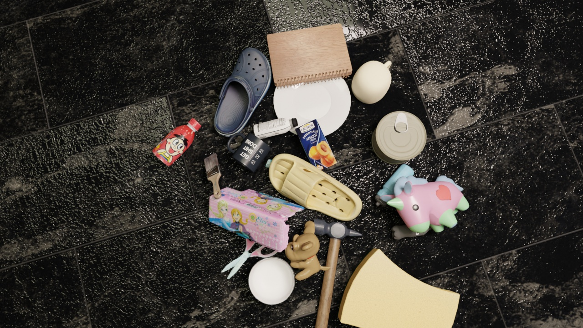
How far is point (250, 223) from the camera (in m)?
1.004
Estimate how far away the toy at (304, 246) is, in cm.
100.7
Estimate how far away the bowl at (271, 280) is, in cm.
104.0
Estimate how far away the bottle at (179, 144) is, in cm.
110.2
